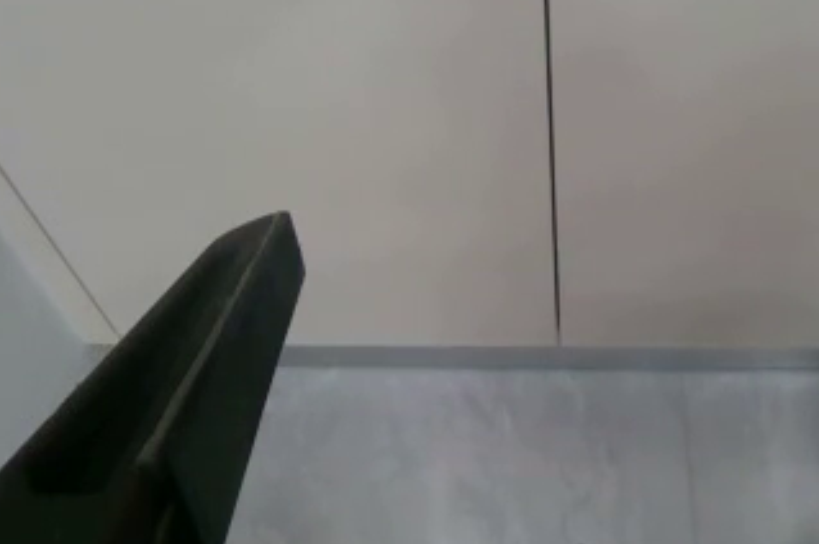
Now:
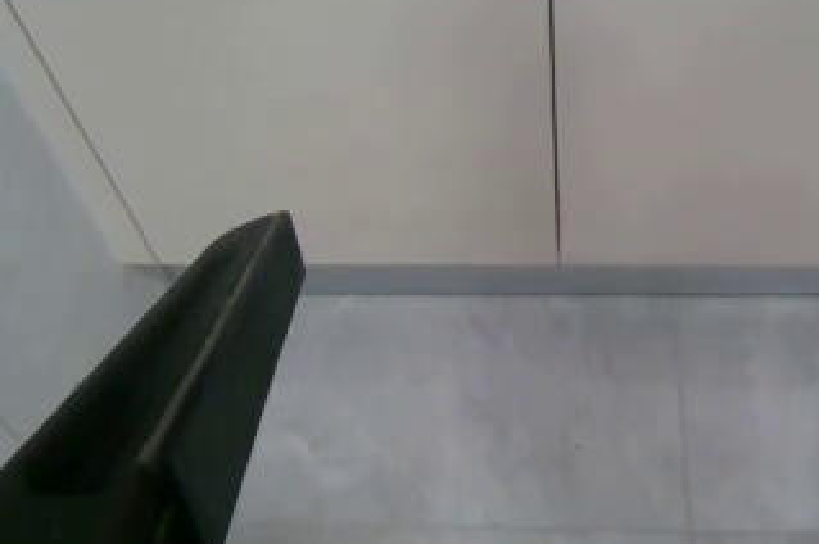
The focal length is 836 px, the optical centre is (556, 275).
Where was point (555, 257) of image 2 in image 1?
[554, 335]
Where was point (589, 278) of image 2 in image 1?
[591, 352]
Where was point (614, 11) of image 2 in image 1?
[619, 95]
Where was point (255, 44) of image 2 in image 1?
[217, 130]
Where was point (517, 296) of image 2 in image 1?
[514, 370]
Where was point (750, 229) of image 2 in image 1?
[768, 314]
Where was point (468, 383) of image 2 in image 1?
[461, 470]
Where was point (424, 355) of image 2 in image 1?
[414, 438]
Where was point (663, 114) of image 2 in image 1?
[674, 200]
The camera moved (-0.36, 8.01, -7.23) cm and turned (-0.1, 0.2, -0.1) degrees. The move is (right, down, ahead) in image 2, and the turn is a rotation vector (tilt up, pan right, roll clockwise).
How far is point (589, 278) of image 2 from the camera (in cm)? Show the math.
Same point in image 1: (591, 352)
Lens distortion: small
With the camera's turn undone = (591, 352) rotated by (0.1, -0.2, 0.1) degrees = (588, 351)
Shift in y = 351 − 278 = 73 px
Pixels from centre = 351 − 275 = 76 px
Depth = (focal length × move down − pixels from centre × move ahead) ÷ shift = (836 × 8.01 − 76 × (-7.23)) ÷ 73 = (6696.36 − (-549.48)) ÷ 73 = 7245.84 ÷ 73 = 99.3 cm
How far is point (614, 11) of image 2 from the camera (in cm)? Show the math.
Same point in image 1: (619, 95)
Lens distortion: small
With the camera's turn undone = (619, 95) rotated by (0.1, -0.2, 0.1) degrees = (616, 94)
Shift in y = 94 − 11 = 83 px
Pixels from centre = 94 − 275 = -181 px
Depth = (focal length × move down − pixels from centre × move ahead) ÷ shift = (836 × 8.01 − (-181) × (-7.23)) ÷ 83 = (6696.36 − 1308.63) ÷ 83 = 5387.73 ÷ 83 = 64.9 cm
